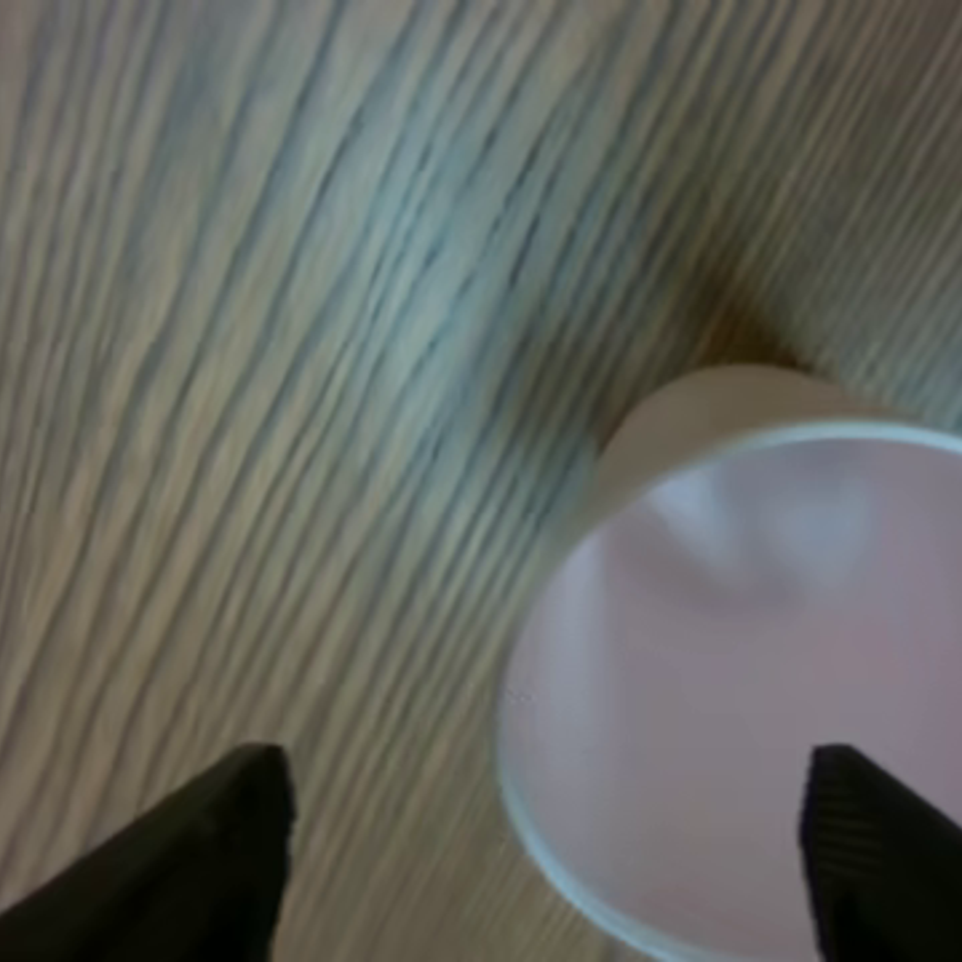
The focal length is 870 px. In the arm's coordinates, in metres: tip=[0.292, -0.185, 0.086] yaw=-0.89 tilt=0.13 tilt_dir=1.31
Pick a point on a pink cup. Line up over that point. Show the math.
Pink cup: pixel (835, 583)
Going straight down, the gripper lands at: (567, 505)
Error right in the picture ~ 0.055 m
Error up in the picture ~ -0.012 m
Picture right, in the arm's axes = (cos(yaw), sin(yaw)) = (cos(-0.89), sin(-0.89)) = (0.629, -0.777)
Picture up, in the arm's axes = (-sin(yaw), cos(yaw)) = (0.777, 0.629)
Move = error right * picture right + error up * picture up = 0.055 * (0.629, -0.777) + (-0.012) * (0.777, 0.629) = (0.025, -0.050) m
Target = tip + move = (0.292, -0.185) + (0.025, -0.050) = (0.317, -0.235) m
Length of the move = sqrt(0.025**2 + (-0.050)**2) = 0.056 m
Already lined up (within 0.02 m)? 0.056 >= 0.02, so no
